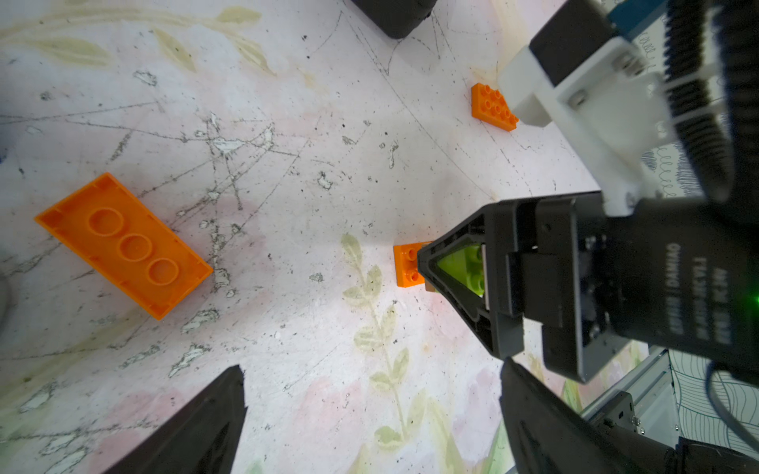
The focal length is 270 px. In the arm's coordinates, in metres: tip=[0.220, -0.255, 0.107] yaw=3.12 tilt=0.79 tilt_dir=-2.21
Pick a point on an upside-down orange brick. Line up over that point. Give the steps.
Upside-down orange brick: pixel (122, 246)
Going straight down, the gripper lands at: (301, 332)
Error right in the image ≈ -0.091 m
Error up in the image ≈ 0.048 m
Image right, in the arm's axes = (cos(yaw), sin(yaw)) = (cos(3.12), sin(3.12)) = (-1.000, 0.022)
Image up, in the arm's axes = (-sin(yaw), cos(yaw)) = (-0.022, -1.000)
Move = error right × image right + error up × image up = -0.091 × (-1.000, 0.022) + 0.048 × (-0.022, -1.000) = (0.090, -0.050) m
Target = tip + move = (0.220, -0.255) + (0.090, -0.050) = (0.310, -0.305) m
Length of the move = √(0.090² + (-0.050)²) = 0.103 m
Lined up before moving (within 0.02 m)? 0.103 ≥ 0.02, so no
